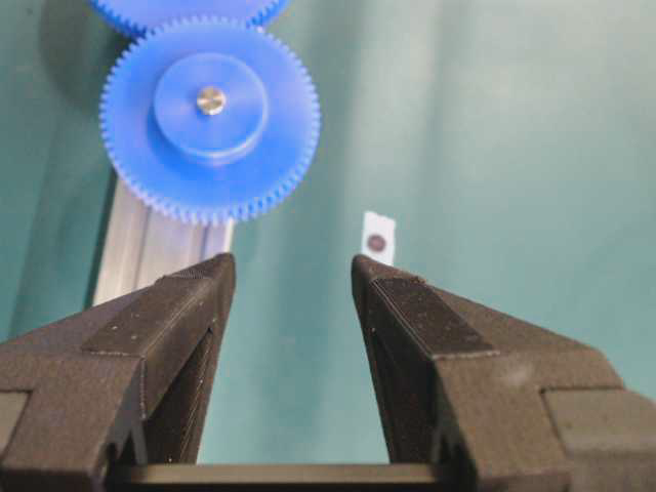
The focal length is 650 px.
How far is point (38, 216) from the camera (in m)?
0.335
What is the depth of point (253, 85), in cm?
28.1
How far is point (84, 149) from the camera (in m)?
0.353
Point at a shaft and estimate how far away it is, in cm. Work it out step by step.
Location: (212, 99)
Opposite edges: (197, 100), (226, 100)
Span in pixels = 226 - 197 = 29 px
Actual span ≈ 1.2 cm
Depth = focal length * actual span / span in pixels = 650 * 1.2 / 29 = 26.9 cm
